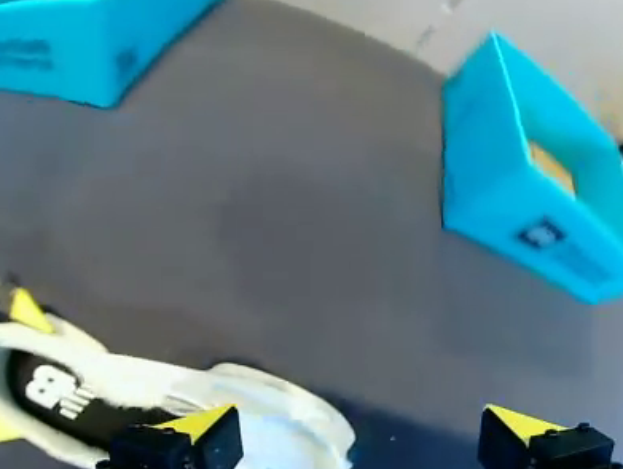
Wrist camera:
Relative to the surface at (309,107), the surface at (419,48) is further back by one hundred ten centimetres.
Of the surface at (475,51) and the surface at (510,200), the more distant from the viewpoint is the surface at (475,51).
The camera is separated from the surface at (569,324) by forty centimetres.
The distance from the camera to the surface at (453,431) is twenty-eight centimetres.
